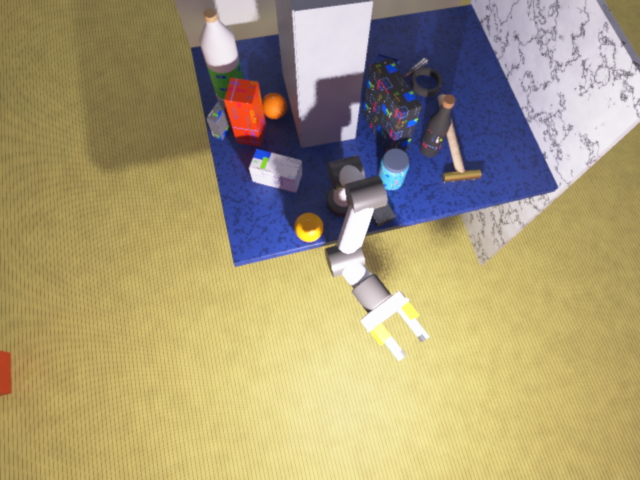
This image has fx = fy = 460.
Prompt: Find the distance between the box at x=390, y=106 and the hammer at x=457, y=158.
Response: 0.28 meters

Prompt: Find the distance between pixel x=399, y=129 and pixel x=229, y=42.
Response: 0.49 meters

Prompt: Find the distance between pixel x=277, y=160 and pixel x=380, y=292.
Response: 0.49 meters

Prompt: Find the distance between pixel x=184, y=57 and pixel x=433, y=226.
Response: 1.51 meters

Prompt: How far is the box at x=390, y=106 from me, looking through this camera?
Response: 1.19 meters

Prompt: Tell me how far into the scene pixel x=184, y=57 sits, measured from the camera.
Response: 2.38 meters

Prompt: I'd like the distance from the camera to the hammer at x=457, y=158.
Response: 1.32 meters

